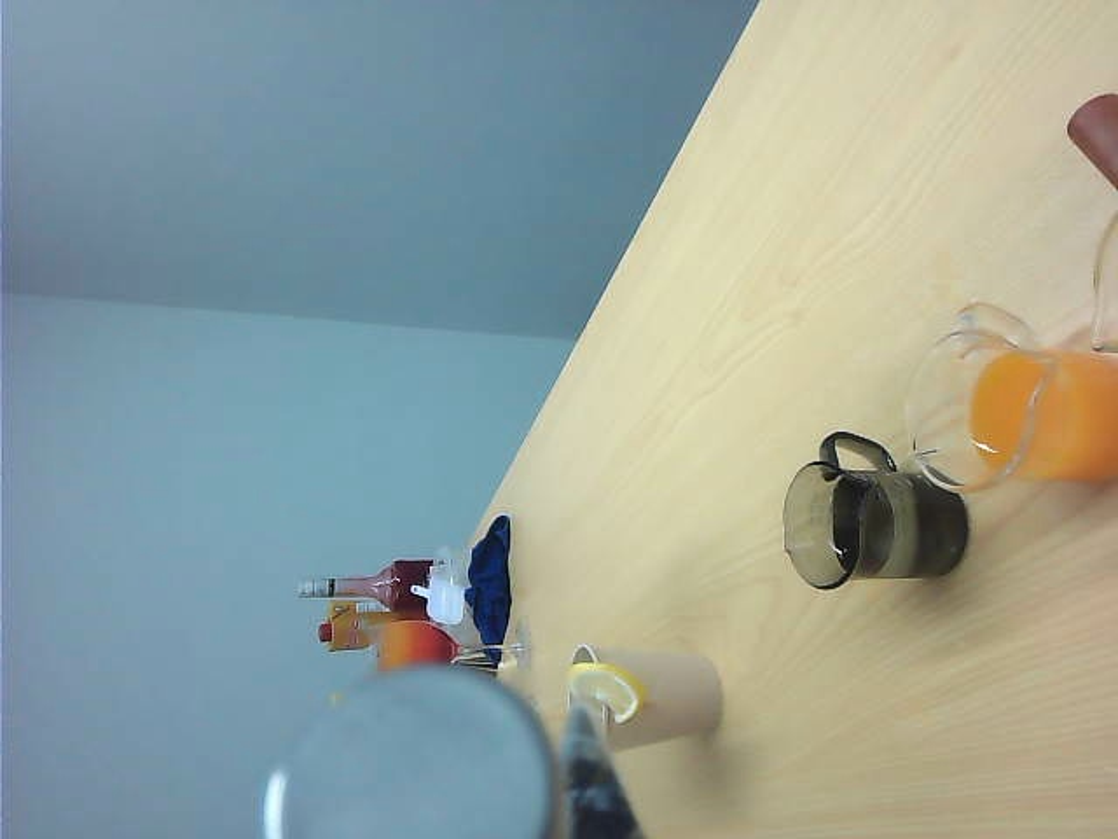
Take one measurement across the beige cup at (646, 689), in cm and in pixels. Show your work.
Real size ≈ 6.1 cm
Edges: (646, 651), (646, 743)
Apparent size = 743 - 651 = 92 px
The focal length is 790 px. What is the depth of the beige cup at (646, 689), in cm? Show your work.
Distance = focal length × real size / apparent size = 790 × 6.1 / 92 = 52.4 cm
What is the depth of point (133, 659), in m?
2.12
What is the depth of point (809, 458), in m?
0.48
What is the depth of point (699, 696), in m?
0.56
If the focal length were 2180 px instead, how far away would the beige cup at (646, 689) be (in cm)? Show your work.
Distance = focal length × real size / apparent size = 2180 × 6.1 / 92 = 144.5 cm
